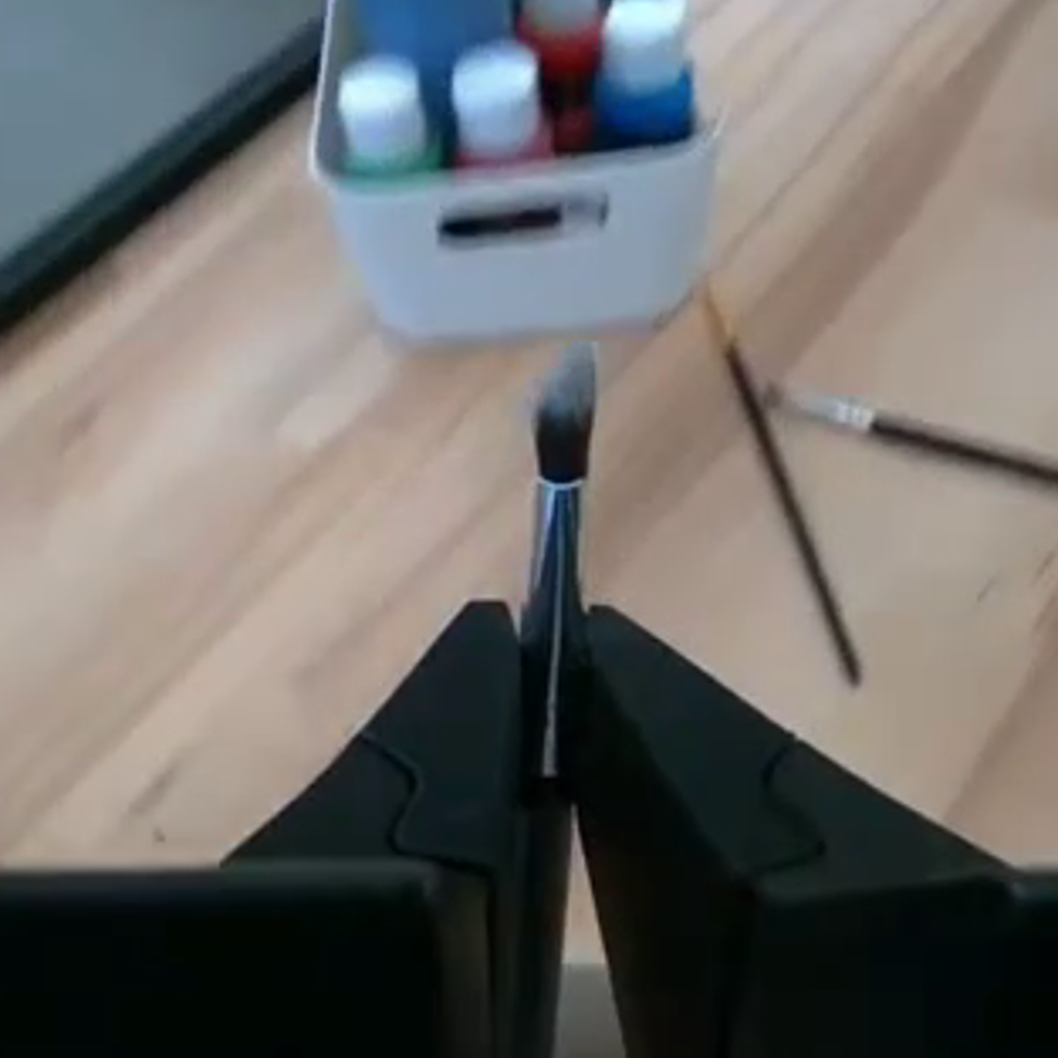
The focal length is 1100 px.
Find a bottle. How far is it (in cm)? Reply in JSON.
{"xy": [491, 79], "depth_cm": 34.4}
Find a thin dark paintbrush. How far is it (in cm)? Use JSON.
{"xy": [846, 414], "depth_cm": 37.2}
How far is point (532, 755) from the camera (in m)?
0.093
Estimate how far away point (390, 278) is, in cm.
38.9
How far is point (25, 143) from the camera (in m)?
2.040
